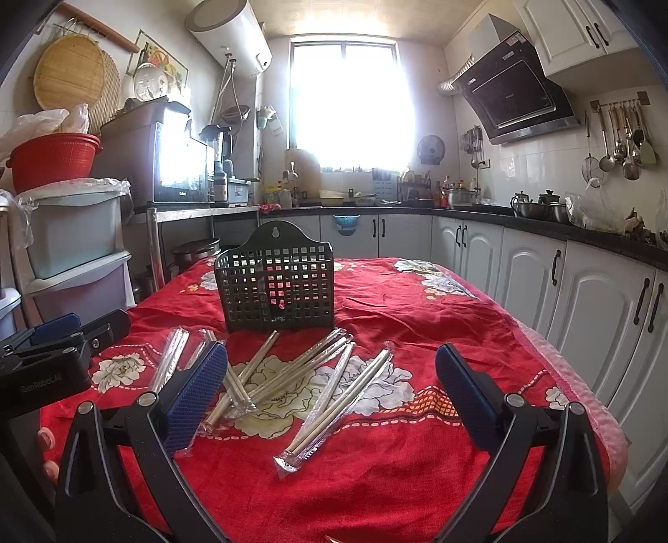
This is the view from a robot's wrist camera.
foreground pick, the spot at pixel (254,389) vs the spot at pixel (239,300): the spot at pixel (254,389)
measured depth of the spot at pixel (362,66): 199 centimetres
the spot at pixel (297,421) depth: 21 centimetres
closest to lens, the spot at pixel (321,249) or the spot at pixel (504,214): the spot at pixel (321,249)
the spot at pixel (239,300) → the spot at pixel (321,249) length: 16 centimetres
